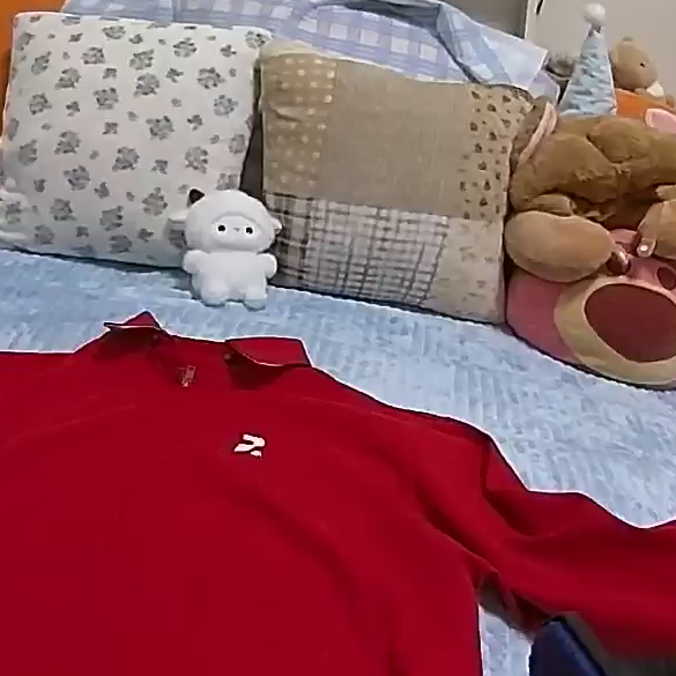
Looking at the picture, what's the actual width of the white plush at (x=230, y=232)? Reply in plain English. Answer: To fit around the white plush at (x=230, y=232), the fingers should spread 112 mm.
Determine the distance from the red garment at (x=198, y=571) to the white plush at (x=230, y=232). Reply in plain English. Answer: The real-world distance between the red garment at (x=198, y=571) and the white plush at (x=230, y=232) is approximately 574 mm.
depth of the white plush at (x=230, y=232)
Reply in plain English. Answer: The distance between the lens and the white plush at (x=230, y=232) is 926 mm.
